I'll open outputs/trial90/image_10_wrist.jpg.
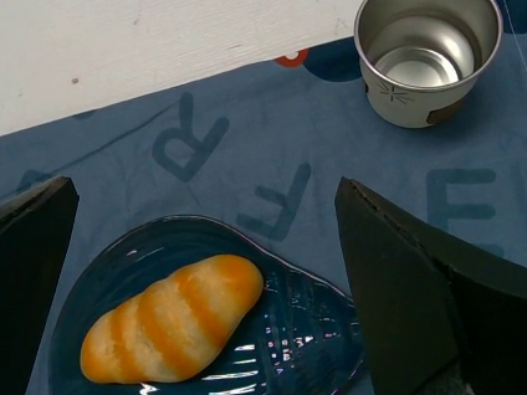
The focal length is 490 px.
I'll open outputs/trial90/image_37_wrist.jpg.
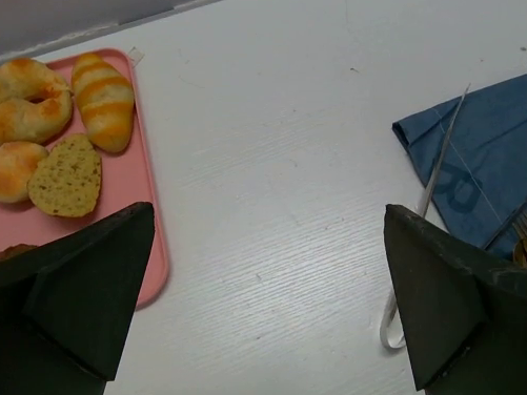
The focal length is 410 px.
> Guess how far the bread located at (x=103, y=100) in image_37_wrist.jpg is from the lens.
0.431 metres.
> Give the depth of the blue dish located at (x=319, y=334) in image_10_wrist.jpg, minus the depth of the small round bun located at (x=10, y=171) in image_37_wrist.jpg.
-0.099 metres.
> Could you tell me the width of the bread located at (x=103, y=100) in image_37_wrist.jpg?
0.058 metres.
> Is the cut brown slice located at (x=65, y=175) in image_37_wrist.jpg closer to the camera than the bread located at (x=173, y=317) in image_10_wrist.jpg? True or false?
False.
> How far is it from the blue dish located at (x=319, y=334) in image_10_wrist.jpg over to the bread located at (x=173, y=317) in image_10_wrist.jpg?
0.089 metres.
